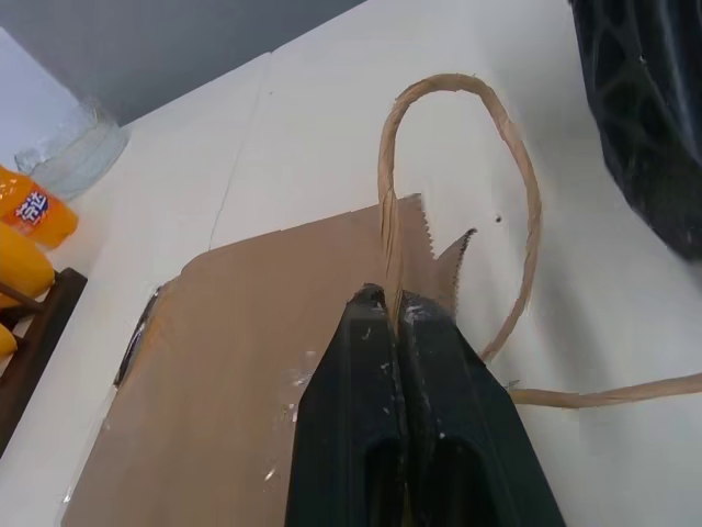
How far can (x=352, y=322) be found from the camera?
0.077 metres

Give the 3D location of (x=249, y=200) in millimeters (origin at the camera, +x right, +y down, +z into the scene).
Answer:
(-86, -57, 371)

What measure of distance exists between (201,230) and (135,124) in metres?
0.389

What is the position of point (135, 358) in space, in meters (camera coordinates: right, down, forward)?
(-0.150, 0.065, 0.300)

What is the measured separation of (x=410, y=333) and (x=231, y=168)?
0.385m

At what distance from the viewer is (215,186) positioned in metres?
0.417

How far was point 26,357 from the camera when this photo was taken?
365mm

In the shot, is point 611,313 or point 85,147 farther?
point 85,147

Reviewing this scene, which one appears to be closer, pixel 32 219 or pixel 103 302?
pixel 103 302

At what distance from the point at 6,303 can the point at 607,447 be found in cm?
48.2

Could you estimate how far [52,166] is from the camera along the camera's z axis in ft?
1.791

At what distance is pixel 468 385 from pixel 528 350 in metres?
0.134

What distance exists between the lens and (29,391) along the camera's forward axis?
1.175ft

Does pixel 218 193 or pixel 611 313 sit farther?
pixel 218 193

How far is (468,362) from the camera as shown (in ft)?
0.224

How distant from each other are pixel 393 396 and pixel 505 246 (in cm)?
17.3

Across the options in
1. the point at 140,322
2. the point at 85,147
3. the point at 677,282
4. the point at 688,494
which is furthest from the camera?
the point at 85,147

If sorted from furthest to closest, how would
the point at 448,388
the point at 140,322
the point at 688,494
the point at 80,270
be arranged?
the point at 80,270 > the point at 140,322 > the point at 688,494 > the point at 448,388

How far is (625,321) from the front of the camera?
17.3cm

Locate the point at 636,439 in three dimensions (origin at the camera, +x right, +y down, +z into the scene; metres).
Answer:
(0.101, 0.061, 0.149)

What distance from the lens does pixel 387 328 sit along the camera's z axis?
2.98 inches

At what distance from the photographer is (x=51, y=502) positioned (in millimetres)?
275
